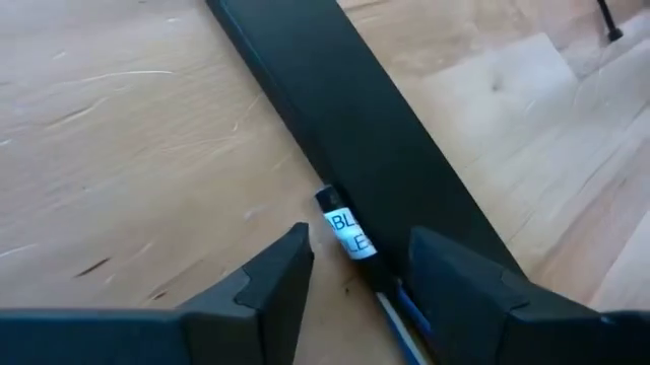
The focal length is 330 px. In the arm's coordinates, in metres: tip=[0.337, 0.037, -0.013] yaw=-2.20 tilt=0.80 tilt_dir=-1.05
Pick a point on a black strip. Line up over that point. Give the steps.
Black strip: pixel (369, 147)
Where the gripper would land: (357, 242)
Gap right in the picture ≈ 0.001 m
Gap up in the picture ≈ 0.031 m
Picture right, in the arm's axes = (cos(yaw), sin(yaw)) = (cos(-2.20), sin(-2.20)) = (-0.589, -0.808)
Picture up, in the arm's axes = (-sin(yaw), cos(yaw)) = (0.808, -0.589)
Move = gap right × picture right + gap up × picture up = 0.001 × (-0.589, -0.808) + 0.031 × (0.808, -0.589) = (0.024, -0.019) m
Target = tip + move = (0.337, 0.037) + (0.024, -0.019) = (0.361, 0.018) m
Distance to move = √(0.024² + (-0.019)²) = 0.031 m
Lined up already (within 0.02 m)? 0.031 ≥ 0.02, so no
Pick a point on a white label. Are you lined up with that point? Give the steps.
White label: pixel (348, 231)
Where the gripper would land: (357, 242)
Gap right in the picture ≈ -0.008 m
Gap up in the picture ≈ 0.001 m
Picture right, in the arm's axes = (cos(yaw), sin(yaw)) = (cos(-2.20), sin(-2.20)) = (-0.589, -0.808)
Picture up, in the arm's axes = (-sin(yaw), cos(yaw)) = (0.808, -0.589)
Move = gap right × picture right + gap up × picture up = -0.008 × (-0.589, -0.808) + 0.001 × (0.808, -0.589) = (0.006, 0.006) m
Target = tip + move = (0.337, 0.037) + (0.006, 0.006) = (0.343, 0.043) m
Distance to move = √(0.006² + 0.006²) = 0.008 m
Lined up (within 0.02 m)? 0.008 < 0.02, so yes
